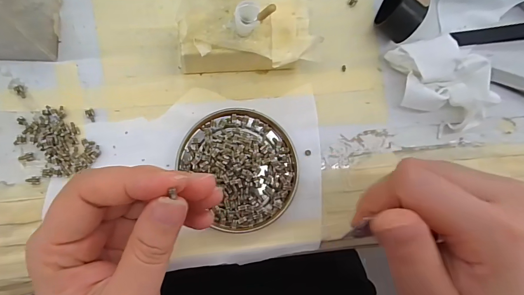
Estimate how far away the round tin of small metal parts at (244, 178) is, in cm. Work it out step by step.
Opposite edges: (236, 108), (236, 233)
Actual size: about 8.3 cm
Size in the image = 233 - 108 = 125 px
Focal length: about 330 px
Distance from the camera = focal length * actual size / size in the image = 330 * 8.3 / 125 = 21.9 cm
